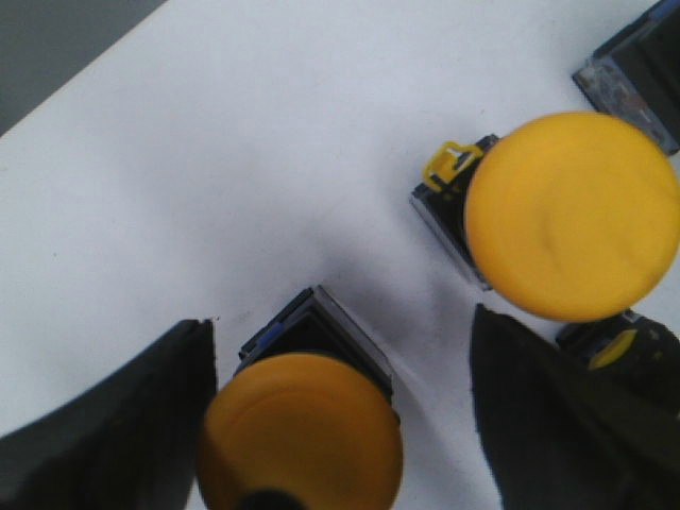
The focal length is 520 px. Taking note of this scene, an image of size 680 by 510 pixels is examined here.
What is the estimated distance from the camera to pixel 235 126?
167mm

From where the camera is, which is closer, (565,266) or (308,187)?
(565,266)

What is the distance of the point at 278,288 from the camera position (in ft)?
0.552

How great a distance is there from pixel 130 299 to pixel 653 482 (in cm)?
14.9

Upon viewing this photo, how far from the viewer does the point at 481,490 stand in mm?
170

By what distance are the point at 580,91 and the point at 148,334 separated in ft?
0.518

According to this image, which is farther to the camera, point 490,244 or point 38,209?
point 38,209

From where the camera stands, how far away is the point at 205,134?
0.167 m

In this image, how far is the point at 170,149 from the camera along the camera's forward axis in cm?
16.7

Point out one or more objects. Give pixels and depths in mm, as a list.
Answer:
- yellow button (302,434): 93 mm

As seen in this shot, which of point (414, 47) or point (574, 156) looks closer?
point (574, 156)

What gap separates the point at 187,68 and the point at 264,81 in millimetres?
24

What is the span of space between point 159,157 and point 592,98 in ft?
0.449

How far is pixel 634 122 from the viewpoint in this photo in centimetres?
15.2

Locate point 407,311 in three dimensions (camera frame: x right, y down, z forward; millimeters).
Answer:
(22, 26, 169)

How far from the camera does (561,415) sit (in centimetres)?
8.3

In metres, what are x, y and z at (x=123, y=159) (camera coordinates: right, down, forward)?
(-0.069, -0.023, 0.167)

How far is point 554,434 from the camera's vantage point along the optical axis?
85 millimetres
